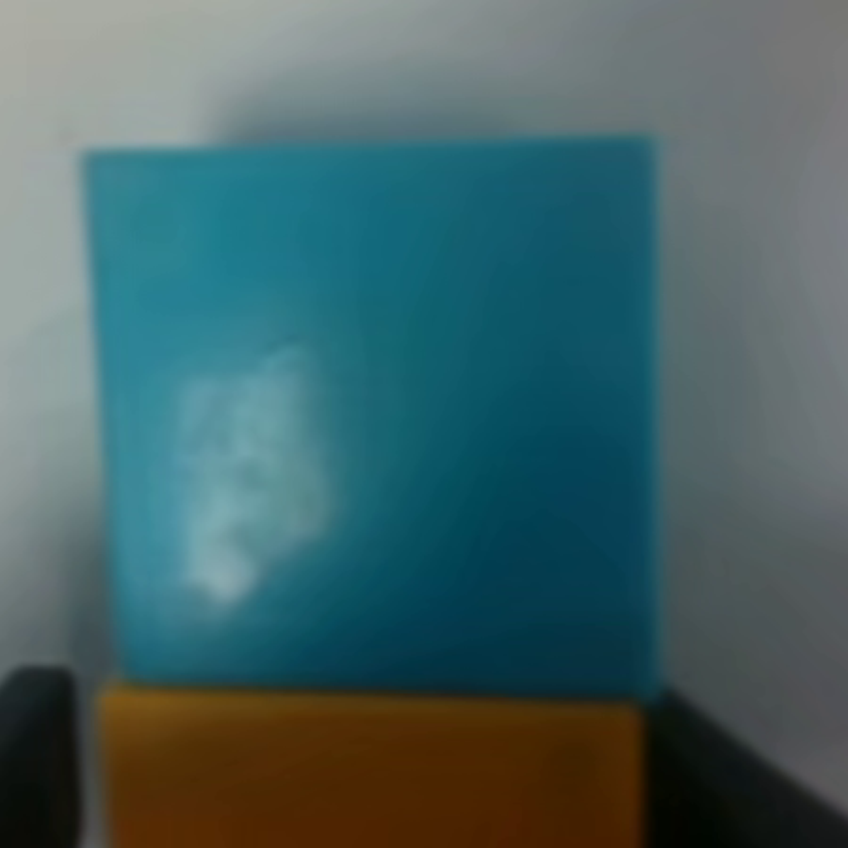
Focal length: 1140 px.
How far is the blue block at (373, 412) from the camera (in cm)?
10.1
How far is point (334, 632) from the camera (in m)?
0.10
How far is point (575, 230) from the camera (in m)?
0.10
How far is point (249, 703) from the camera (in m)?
0.11
